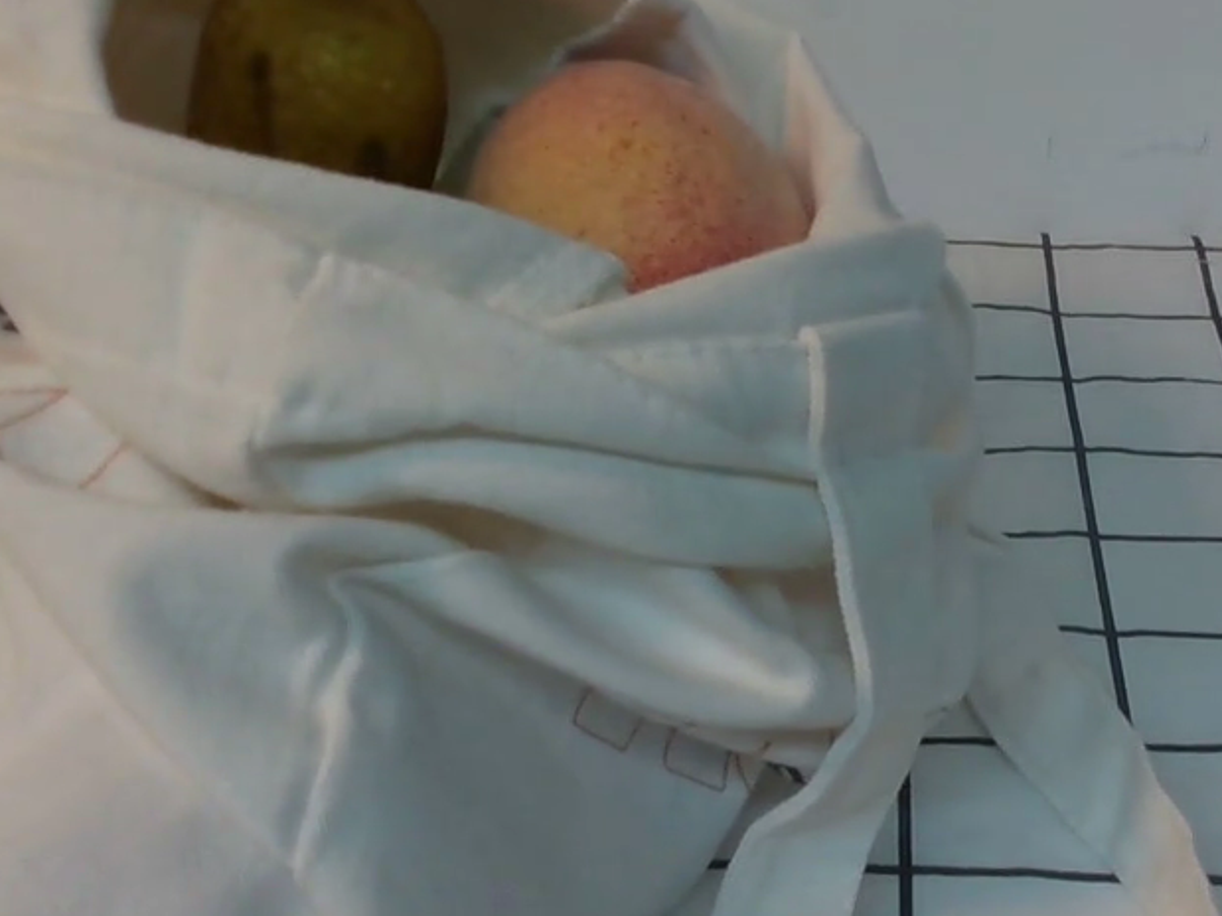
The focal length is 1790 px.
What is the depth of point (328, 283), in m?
0.236
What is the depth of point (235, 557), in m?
0.233
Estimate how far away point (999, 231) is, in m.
0.574
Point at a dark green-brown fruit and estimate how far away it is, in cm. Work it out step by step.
Location: (318, 62)
Endpoints: (199, 32), (446, 86)
Apparent span = sqrt((446 - 199)**2 + (86 - 32)**2) = 253 px
Physical span ~ 4.6 cm
Distance from the camera = focal length * physical span / apparent span = 1790 * 4.6 / 253 = 32.5 cm
